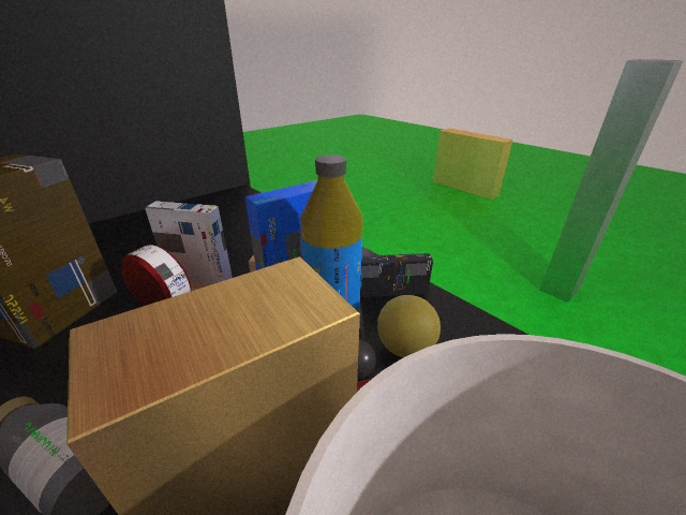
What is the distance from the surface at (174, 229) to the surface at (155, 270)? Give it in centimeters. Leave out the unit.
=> 6.8
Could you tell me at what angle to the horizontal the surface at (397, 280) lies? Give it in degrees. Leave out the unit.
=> 90
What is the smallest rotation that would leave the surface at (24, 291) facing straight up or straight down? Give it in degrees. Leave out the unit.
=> 90
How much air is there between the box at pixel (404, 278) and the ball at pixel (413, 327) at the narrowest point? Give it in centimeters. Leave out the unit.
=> 6.1
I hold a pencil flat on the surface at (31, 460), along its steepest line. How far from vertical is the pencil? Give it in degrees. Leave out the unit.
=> 61
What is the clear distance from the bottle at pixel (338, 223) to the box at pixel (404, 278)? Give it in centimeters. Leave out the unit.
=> 2.0
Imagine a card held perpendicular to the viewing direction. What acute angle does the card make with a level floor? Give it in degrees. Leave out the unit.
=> 58
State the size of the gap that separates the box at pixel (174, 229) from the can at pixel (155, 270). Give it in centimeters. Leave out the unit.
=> 1.6
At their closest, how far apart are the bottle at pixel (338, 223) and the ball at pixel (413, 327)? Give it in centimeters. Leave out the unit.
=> 3.2
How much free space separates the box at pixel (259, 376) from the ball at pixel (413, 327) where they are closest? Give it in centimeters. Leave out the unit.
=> 10.3
